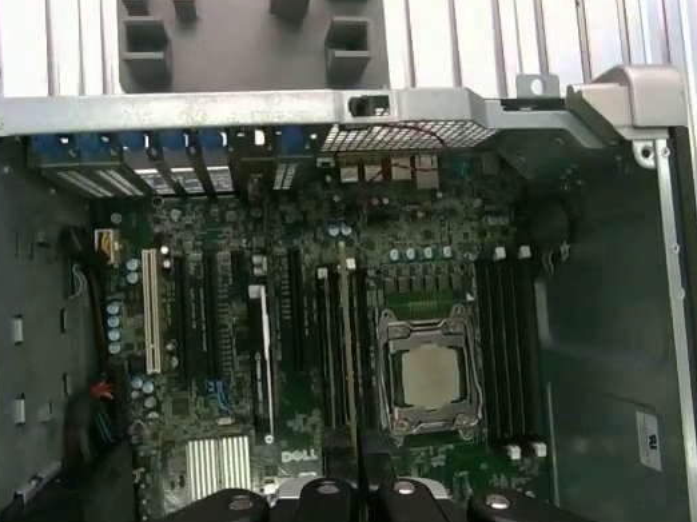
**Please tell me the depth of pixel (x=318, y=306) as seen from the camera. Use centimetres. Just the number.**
39.2

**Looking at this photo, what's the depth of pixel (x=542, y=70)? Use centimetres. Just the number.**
45.4

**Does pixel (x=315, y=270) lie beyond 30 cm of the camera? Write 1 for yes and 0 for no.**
1

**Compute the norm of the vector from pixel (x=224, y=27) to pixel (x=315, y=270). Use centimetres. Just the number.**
20.2

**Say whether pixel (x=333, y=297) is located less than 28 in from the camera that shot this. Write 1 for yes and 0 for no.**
1

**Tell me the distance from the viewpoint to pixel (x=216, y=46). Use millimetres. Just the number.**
401

